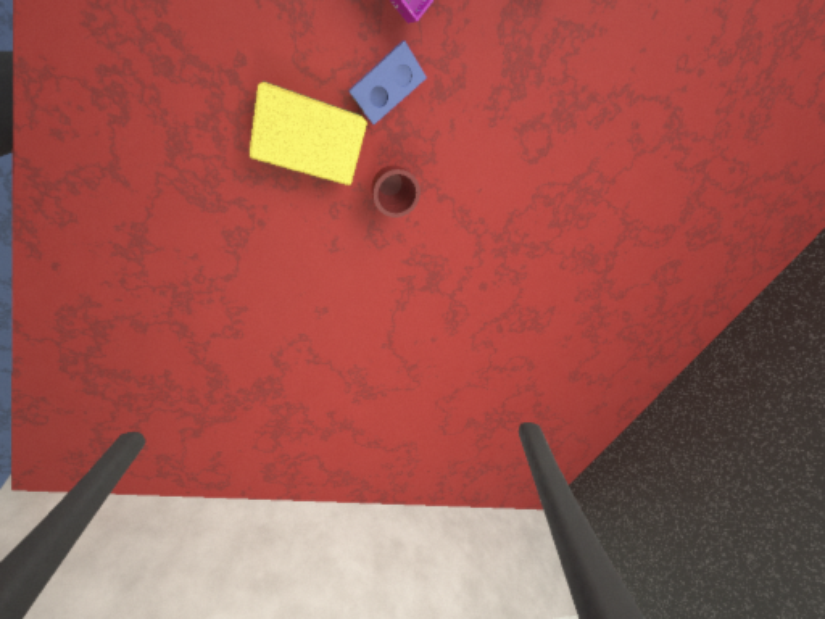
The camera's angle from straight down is 37 degrees.
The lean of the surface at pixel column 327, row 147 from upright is 90 degrees.
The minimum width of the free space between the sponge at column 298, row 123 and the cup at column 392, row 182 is 2.0 centimetres.
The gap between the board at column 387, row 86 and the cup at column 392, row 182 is 3.8 centimetres.
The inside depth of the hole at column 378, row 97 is 0.8 centimetres.
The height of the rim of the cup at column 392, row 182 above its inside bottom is 3.5 centimetres.
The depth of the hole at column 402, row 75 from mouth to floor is 0.4 centimetres.
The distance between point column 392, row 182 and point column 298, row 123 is 10.9 centimetres.
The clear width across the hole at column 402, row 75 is 1.7 centimetres.
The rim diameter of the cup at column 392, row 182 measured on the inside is 3.7 centimetres.
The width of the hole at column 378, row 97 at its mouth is 1.7 centimetres.
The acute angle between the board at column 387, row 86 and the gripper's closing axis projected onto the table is 36 degrees.
